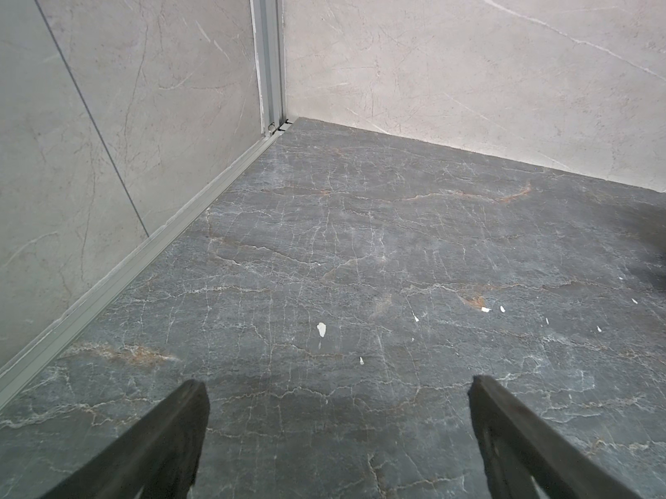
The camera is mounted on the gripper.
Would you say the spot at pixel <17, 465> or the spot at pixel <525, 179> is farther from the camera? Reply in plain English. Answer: The spot at pixel <525, 179> sits farther back.
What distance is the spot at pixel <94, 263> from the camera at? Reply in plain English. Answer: I'd estimate 27.2 cm.
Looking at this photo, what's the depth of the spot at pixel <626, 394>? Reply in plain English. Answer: Approximately 18.3 cm.
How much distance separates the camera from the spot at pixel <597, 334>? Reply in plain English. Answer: It's 21.2 cm away.
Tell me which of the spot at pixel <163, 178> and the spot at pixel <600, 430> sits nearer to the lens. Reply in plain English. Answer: The spot at pixel <600, 430>, I think.
